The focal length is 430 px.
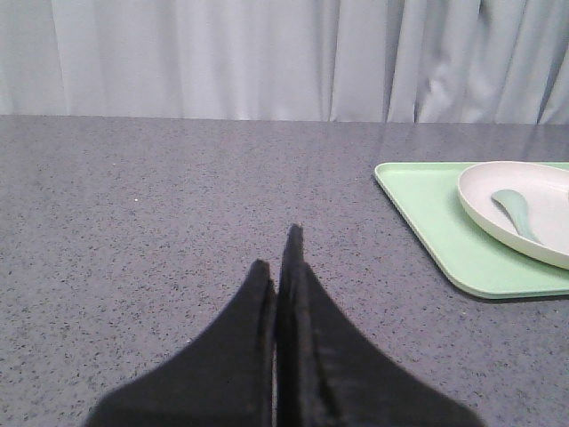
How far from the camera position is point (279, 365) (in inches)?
4.05

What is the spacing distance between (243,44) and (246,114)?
0.118 metres

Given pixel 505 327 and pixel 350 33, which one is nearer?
pixel 505 327

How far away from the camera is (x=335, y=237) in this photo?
0.465m

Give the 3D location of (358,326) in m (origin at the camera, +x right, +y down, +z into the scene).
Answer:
(0.060, 0.108, 0.355)

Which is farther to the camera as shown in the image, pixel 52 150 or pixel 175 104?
pixel 175 104

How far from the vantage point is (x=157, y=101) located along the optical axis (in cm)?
74.2

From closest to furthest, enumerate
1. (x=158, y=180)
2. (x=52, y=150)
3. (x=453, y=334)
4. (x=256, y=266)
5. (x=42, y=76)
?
(x=256, y=266)
(x=453, y=334)
(x=158, y=180)
(x=52, y=150)
(x=42, y=76)

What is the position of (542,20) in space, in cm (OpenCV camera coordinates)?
(45.2, -30.5, 77.1)

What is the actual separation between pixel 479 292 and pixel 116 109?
0.617 m

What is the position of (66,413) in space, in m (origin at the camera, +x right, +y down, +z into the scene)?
(-0.137, 0.138, 0.275)

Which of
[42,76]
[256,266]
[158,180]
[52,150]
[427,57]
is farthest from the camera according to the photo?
[427,57]

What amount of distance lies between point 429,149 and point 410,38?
195 millimetres

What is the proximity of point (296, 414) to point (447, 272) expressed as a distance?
14.37 inches

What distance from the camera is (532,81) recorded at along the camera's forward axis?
2.707 ft

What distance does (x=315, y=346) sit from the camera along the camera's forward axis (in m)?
0.077

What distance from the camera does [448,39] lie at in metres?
0.763

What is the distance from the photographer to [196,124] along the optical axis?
29.05 inches

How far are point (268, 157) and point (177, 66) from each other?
234 mm

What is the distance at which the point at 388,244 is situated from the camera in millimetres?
462

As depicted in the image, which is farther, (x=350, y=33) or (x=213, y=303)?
(x=350, y=33)

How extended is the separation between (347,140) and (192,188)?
29.3 centimetres

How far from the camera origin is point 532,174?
0.598 m
